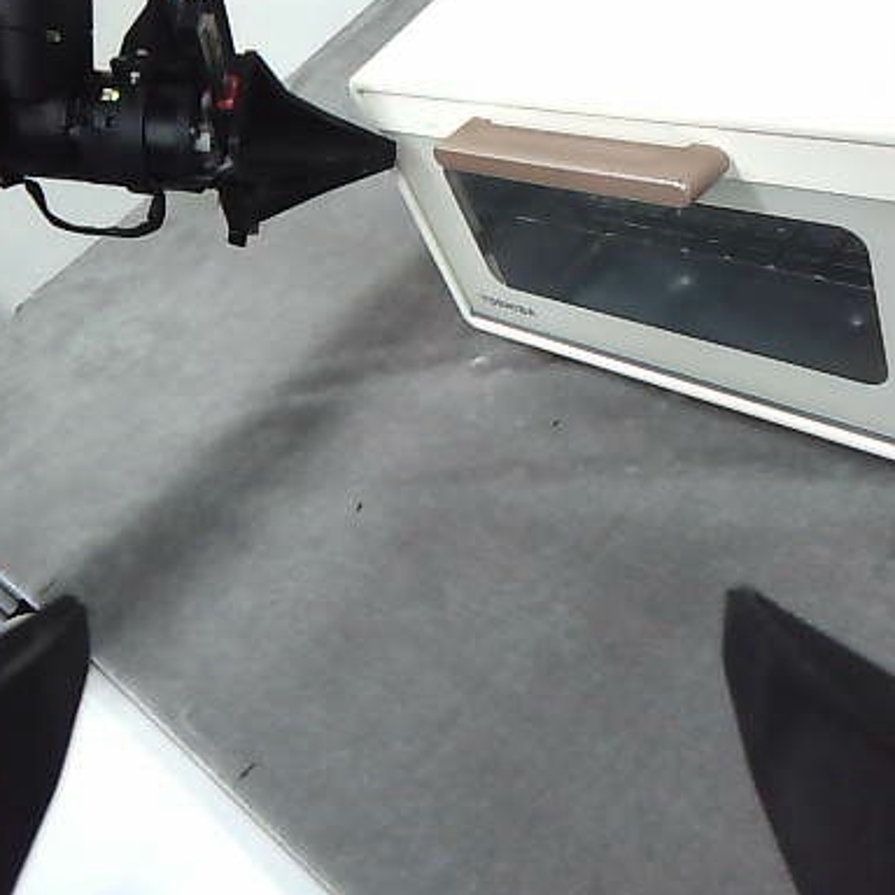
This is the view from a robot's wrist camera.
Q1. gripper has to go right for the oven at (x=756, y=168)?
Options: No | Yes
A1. Yes

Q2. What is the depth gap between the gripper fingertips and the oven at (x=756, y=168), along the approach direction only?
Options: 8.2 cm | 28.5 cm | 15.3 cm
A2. 28.5 cm

